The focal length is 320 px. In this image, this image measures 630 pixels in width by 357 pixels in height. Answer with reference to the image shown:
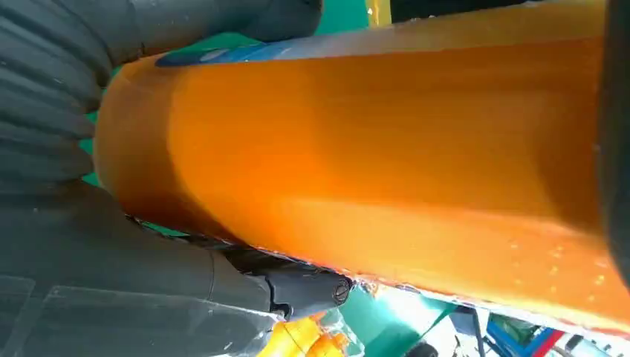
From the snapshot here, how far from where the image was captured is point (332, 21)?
0.25 metres

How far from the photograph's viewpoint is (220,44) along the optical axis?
216mm

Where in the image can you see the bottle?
(386, 163)

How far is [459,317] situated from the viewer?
0.84m
